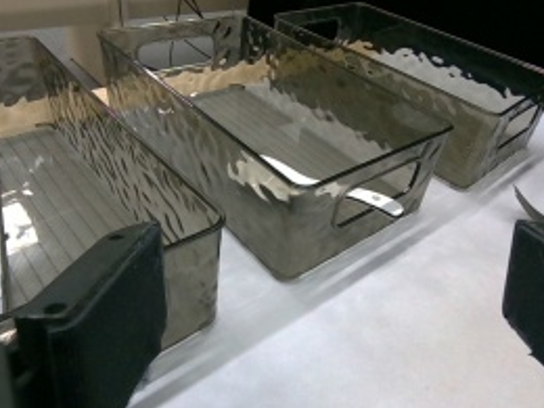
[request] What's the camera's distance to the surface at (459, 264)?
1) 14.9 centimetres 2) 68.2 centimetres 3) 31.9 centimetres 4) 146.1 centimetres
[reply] 3
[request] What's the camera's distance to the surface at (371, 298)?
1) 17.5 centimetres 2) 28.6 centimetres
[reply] 2
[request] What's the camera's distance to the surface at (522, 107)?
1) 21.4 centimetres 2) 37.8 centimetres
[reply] 2
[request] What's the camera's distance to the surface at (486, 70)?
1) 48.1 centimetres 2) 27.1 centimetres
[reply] 1
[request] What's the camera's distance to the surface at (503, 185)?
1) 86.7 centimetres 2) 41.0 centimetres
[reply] 2
